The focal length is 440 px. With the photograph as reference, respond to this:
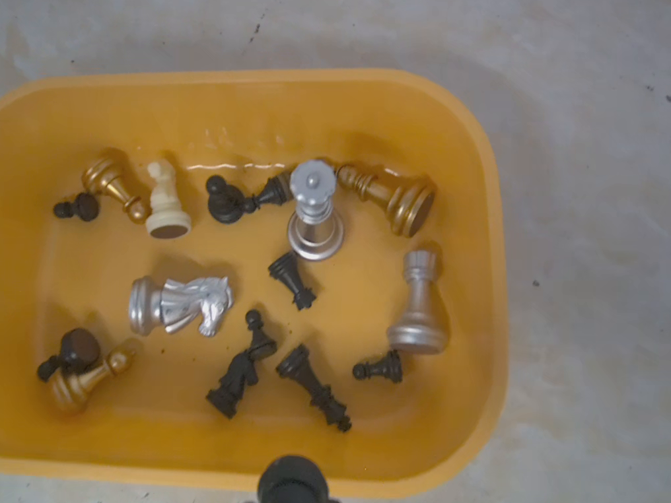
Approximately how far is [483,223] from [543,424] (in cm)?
10.9

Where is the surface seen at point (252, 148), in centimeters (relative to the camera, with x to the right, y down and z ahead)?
(-4.8, -5.5, 25.1)

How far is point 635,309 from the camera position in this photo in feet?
0.809

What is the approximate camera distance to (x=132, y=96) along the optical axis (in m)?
0.210

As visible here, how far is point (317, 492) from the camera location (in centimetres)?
9.3

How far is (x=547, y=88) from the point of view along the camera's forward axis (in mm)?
271

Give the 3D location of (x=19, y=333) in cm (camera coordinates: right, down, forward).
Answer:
(-16.6, 4.0, 21.7)

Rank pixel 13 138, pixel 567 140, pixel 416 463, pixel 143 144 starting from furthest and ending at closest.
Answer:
pixel 567 140 → pixel 143 144 → pixel 13 138 → pixel 416 463

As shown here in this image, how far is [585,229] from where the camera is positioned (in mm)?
255

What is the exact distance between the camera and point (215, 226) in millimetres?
250

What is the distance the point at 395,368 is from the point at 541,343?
0.079 meters

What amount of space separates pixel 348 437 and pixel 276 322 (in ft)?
0.215

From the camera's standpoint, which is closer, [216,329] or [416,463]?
[416,463]

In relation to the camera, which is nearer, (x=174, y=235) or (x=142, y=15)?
(x=174, y=235)

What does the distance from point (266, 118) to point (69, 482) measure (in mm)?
211

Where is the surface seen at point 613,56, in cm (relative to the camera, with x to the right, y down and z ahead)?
(16.0, -10.6, 27.6)

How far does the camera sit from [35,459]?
0.170m

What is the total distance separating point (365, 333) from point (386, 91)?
0.375 ft

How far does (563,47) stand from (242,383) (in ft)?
0.848

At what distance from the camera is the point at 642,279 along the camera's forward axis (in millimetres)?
250

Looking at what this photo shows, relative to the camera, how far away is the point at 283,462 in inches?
3.86

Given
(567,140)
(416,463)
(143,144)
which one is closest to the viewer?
(416,463)

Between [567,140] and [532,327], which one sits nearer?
[532,327]
